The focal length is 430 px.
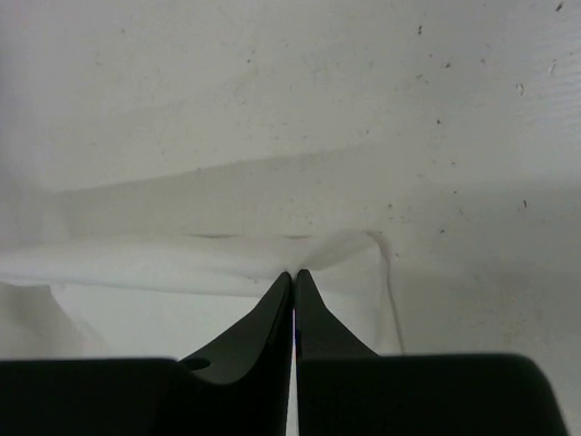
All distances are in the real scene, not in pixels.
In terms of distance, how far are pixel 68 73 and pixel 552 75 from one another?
0.377 metres

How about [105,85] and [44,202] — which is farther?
[44,202]

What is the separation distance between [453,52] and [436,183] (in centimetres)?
5.4

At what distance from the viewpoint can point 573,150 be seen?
5.91 inches

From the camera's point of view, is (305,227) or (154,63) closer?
(305,227)

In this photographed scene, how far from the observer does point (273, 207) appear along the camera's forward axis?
0.246 metres

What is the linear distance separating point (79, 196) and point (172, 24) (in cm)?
19.2

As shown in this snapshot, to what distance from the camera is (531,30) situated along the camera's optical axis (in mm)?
155

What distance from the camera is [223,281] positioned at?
27.3cm

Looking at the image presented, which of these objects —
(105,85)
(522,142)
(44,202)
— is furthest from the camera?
(44,202)

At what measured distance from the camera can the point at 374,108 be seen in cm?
19.9

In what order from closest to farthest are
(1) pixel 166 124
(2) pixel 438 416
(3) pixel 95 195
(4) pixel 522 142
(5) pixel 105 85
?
1. (2) pixel 438 416
2. (4) pixel 522 142
3. (1) pixel 166 124
4. (5) pixel 105 85
5. (3) pixel 95 195

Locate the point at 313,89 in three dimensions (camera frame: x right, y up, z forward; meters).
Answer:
(0.012, 0.066, 0.219)

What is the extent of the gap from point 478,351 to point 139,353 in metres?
0.280

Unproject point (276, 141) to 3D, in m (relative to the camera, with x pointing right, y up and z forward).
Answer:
(-0.007, 0.042, 0.239)

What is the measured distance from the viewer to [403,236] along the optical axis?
197mm

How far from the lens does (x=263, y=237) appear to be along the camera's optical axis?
0.254 meters

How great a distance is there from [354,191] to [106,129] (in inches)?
9.28

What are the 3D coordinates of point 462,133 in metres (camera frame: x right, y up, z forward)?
(0.071, 0.035, 0.175)

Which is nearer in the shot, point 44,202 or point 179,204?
point 179,204

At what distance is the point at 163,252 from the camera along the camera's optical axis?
1.007ft

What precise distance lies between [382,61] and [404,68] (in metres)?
0.012

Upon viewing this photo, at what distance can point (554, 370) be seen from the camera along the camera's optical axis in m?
0.162
